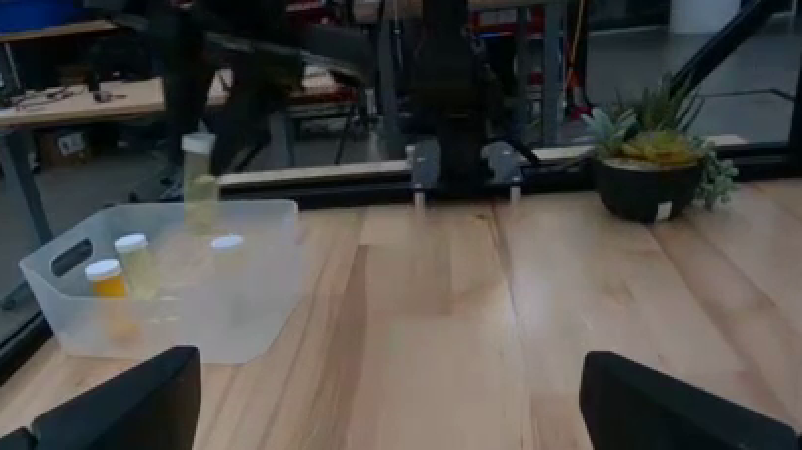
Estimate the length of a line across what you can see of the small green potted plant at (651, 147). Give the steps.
Physical span ~ 11.9 cm
Edges: (630, 102), (680, 211)
Span in the image = sqrt((680 - 630)**2 + (211 - 102)**2) = 120 px
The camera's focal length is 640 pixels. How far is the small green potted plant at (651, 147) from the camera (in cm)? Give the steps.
Depth = focal length * physical span / span in the image = 640 * 11.9 / 120 = 63.5 cm
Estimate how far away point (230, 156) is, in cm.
39.6
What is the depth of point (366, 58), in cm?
36.0
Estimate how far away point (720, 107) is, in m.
3.694
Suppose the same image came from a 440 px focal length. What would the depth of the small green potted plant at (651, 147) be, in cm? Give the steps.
Depth = focal length * physical span / span in the image = 440 * 11.9 / 120 = 43.6 cm
